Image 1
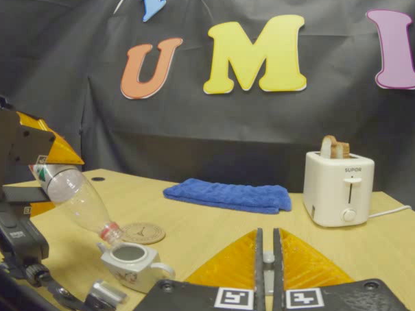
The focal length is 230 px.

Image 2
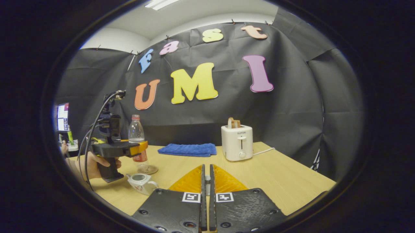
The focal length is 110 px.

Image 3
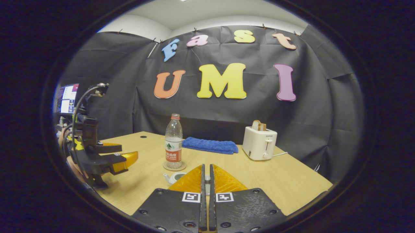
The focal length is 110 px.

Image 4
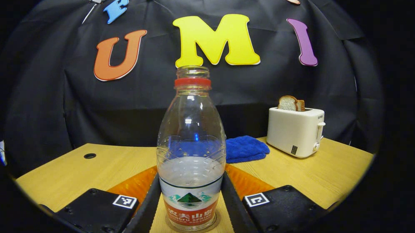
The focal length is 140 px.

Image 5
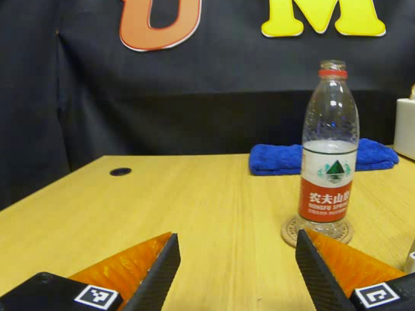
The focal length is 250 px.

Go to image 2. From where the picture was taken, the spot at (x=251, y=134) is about 40.7 centimetres away.
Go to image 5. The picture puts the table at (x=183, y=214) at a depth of 35.1 centimetres.
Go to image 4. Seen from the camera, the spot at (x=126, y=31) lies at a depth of 44.2 centimetres.
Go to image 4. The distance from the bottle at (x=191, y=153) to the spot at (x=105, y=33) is 84.9 centimetres.
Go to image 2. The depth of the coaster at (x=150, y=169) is 32.9 centimetres.
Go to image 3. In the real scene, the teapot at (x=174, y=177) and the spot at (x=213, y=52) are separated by 98.4 centimetres, point to point.
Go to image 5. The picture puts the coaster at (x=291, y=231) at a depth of 27.4 centimetres.
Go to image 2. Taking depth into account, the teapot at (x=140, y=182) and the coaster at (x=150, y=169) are 20.0 centimetres apart.
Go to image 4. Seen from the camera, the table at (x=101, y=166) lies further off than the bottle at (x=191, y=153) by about 20.3 centimetres.
